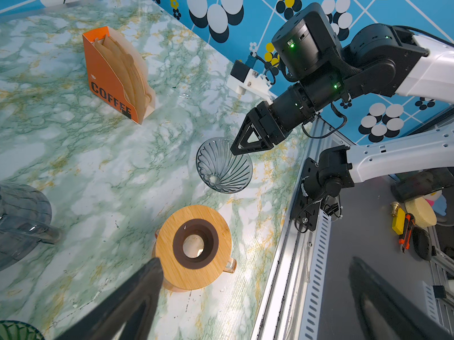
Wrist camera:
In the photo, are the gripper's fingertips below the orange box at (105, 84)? yes
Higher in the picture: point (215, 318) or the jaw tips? the jaw tips
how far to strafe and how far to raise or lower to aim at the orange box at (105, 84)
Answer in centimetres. left by 27.9; up by 4.2
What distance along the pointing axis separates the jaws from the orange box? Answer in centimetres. 32.3
